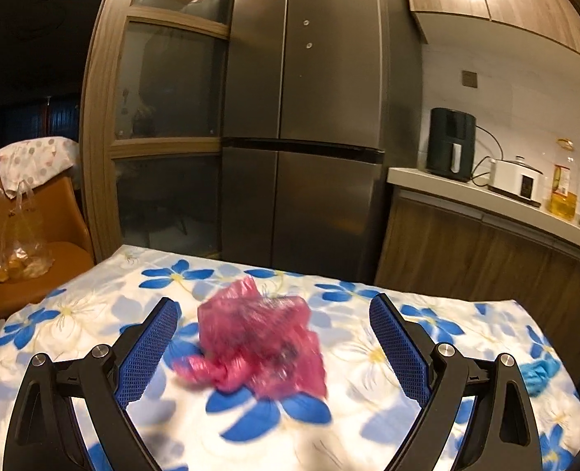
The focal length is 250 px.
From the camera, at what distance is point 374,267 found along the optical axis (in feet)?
2.848

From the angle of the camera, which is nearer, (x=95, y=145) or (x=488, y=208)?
(x=488, y=208)

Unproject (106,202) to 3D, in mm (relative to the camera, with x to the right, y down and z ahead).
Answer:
(-681, -121, 746)

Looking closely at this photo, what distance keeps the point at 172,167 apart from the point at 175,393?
3.270ft

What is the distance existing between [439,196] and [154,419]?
81.4 cm

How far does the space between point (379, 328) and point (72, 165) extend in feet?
3.700

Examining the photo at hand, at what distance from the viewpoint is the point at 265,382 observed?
0.542ft

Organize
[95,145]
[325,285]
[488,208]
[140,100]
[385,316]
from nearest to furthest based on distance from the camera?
1. [385,316]
2. [325,285]
3. [488,208]
4. [95,145]
5. [140,100]

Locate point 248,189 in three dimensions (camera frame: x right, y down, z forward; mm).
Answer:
(-165, -183, 983)

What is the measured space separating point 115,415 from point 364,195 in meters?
0.725

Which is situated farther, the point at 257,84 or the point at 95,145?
the point at 257,84

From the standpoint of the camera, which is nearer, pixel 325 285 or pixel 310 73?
pixel 325 285

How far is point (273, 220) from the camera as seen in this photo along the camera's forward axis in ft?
3.061

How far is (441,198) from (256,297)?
0.713 m

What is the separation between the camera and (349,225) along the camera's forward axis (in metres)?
0.751

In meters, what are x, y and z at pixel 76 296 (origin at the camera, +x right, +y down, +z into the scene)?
(-0.267, 0.080, 0.224)

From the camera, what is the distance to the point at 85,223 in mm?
724

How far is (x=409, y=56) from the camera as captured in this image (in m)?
0.735

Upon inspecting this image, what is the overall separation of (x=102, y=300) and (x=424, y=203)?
2.687ft

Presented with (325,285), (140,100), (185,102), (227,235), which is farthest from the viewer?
(227,235)

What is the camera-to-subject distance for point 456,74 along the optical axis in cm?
86.5

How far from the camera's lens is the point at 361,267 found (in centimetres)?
77.9

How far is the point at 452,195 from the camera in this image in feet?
2.060
